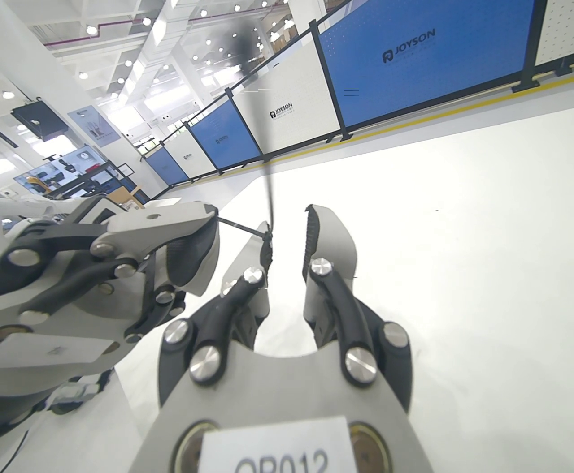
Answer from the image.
I'm checking: the spot at pixel (217, 116) further than 200 centimeters from the camera? True or false? True
In this picture, how far from the camera is the spot at pixel (151, 14)? Round it. 465 centimeters
Could you check which is nearer to the camera, the spot at pixel (501, 253) or the spot at pixel (61, 446)? The spot at pixel (501, 253)
For this image, determine the depth of the spot at pixel (477, 288). Round it. 18 centimeters
Roughly how far is the spot at pixel (61, 446) from the spot at pixel (344, 70) in the actual scene? Round it. 334 centimeters
Depth check: is the spot at pixel (344, 70) in front of the spot at pixel (204, 24) from the camera's point of view? True or false? True
Determine the distance from the spot at pixel (217, 116) to the spot at pixel (477, 288). Round it. 341 centimeters
